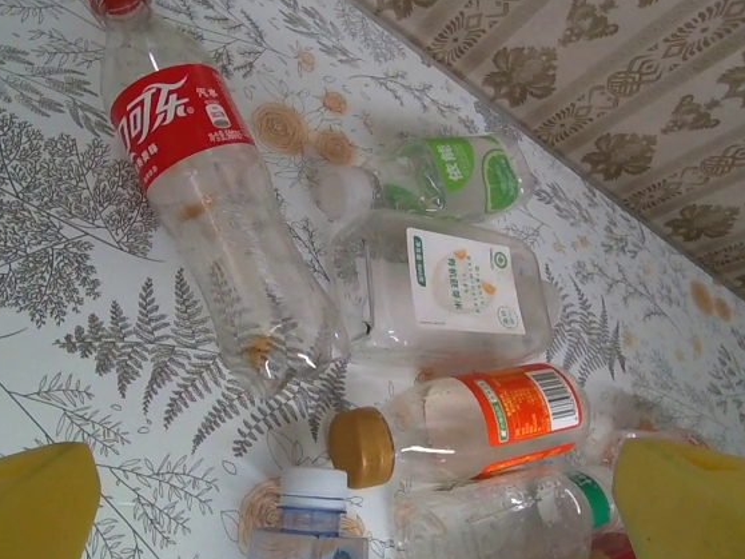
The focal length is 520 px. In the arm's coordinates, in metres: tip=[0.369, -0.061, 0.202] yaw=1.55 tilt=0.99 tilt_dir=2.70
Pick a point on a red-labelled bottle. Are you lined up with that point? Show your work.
Red-labelled bottle: pixel (180, 127)
Going straight down, the gripper lands at: (145, 489)
Gap right in the picture: about -0.018 m, ignoring height (the point only appears right of the landing spot because of the viewpoint)
Gap up in the picture: about 0.157 m
Picture right, in the arm's axes = (cos(yaw), sin(yaw)) = (cos(1.55), sin(1.55)) = (0.021, 1.000)
Picture up, in the arm's axes = (-sin(yaw), cos(yaw)) = (-1.000, 0.021)
Move = gap right * picture right + gap up * picture up = -0.018 * (0.021, 1.000) + 0.157 * (-1.000, 0.021) = (-0.157, -0.015) m
Goal = tip + move = (0.369, -0.061) + (-0.157, -0.015) = (0.212, -0.076) m
Distance to move = sqrt((-0.157)^2 + (-0.015)^2) = 0.158 m
Lined up (within 0.02 m)? 0.158 >= 0.02, so no
